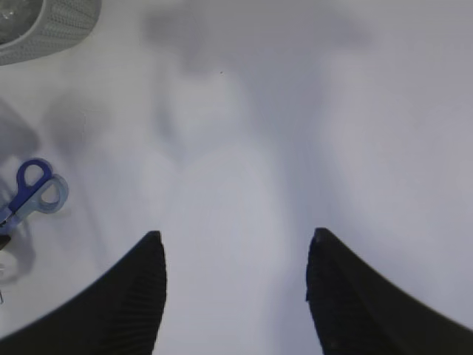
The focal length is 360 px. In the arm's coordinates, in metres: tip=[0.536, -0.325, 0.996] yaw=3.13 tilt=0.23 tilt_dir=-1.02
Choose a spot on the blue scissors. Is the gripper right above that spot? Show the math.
Blue scissors: at (28, 201)
Where the gripper would land: (258, 142)
Gap right in the image ≈ -0.209 m
Gap up in the image ≈ -0.058 m
Image right, in the arm's axes = (cos(yaw), sin(yaw)) = (cos(3.13), sin(3.13)) = (-1.000, 0.012)
Image up, in the arm's axes = (-sin(yaw), cos(yaw)) = (-0.012, -1.000)
Move = gap right * image right + gap up * image up = -0.209 * (-1.000, 0.012) + (-0.058) * (-0.012, -1.000) = (0.210, 0.055) m
Goal = tip + move = (0.536, -0.325) + (0.210, 0.055) = (0.746, -0.270) m
Distance to move = sqrt(0.210^2 + 0.055^2) = 0.217 m
Lined up (within 0.02 m)? 0.217 >= 0.02, so no
